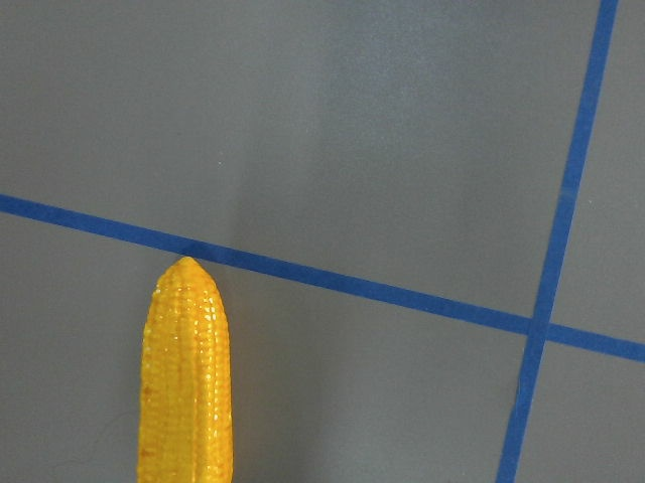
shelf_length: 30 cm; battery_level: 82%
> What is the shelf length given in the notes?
The shelf length is given as 30 cm.
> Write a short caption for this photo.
A yellow corn cob rests on a grey surface marked with crossing blue lines.
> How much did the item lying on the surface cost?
The photo can't tell me what it cost.
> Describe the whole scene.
A yellow ear of corn, possibly a toy or model, lies on a plain grey surface and is cut off by the bottom edge of the photo. Two blue lines run across the surface and cross on the right side.
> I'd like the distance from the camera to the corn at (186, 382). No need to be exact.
about 229 mm
